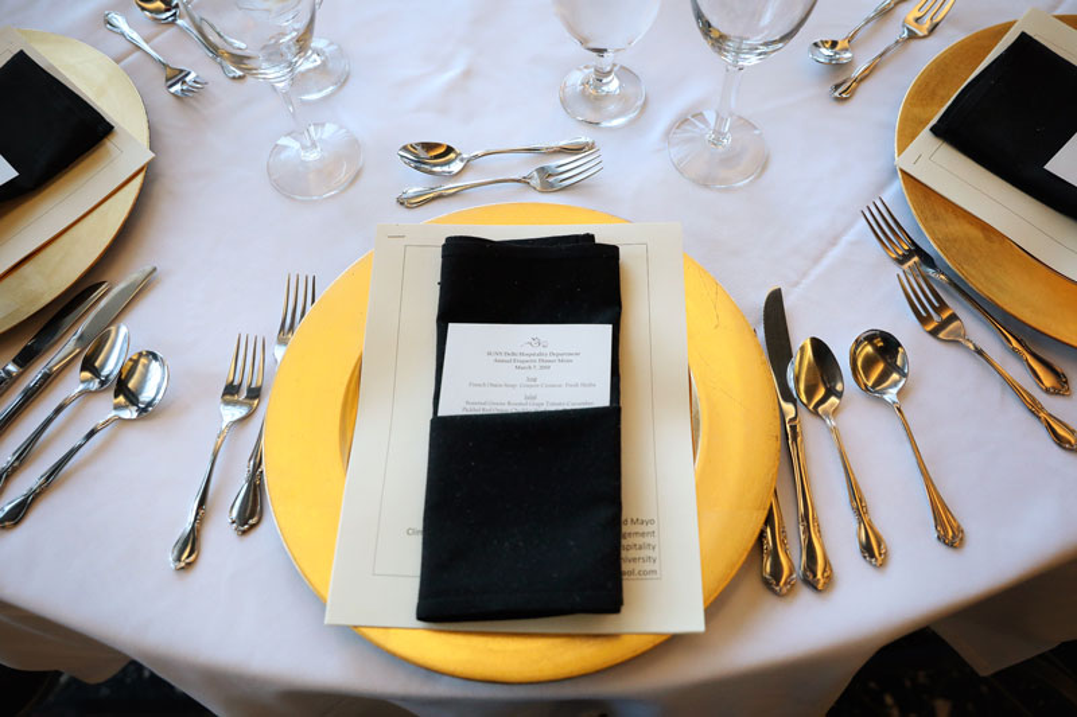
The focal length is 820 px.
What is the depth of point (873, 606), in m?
0.496
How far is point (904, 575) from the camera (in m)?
0.504
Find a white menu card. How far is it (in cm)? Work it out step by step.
Position in the image: (411, 409)
Edges: (350, 466), (685, 393)
Apparent size = sqrt((685 - 350)^2 + (466 - 393)^2) = 343 px
True size: about 21.5 cm
Depth = focal length * true size / apparent size = 820 * 21.5 / 343 = 51.4 cm
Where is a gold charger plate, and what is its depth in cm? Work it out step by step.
Position in the image: (334, 421)
Edges: (265, 466), (778, 454)
Apparent size = sqrt((778 - 265)^2 + (466 - 454)^2) = 513 px
True size: about 32.1 cm
Depth = focal length * true size / apparent size = 820 * 32.1 / 513 = 51.3 cm
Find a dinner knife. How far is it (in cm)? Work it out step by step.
Position in the image: (796, 443)
Edges: (772, 289), (820, 588)
Apparent size = sqrt((820 - 772)^2 + (588 - 289)^2) = 303 px
True size: about 20.0 cm
Depth = focal length * true size / apparent size = 820 * 20.0 / 303 = 54.1 cm
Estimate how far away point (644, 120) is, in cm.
70.6
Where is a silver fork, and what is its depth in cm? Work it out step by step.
Position in the image: (255, 463)
Edges: (238, 533), (303, 277)
Apparent size = sqrt((303 - 238)^2 + (533 - 277)^2) = 264 px
True size: about 17.3 cm
Depth = focal length * true size / apparent size = 820 * 17.3 / 264 = 53.7 cm
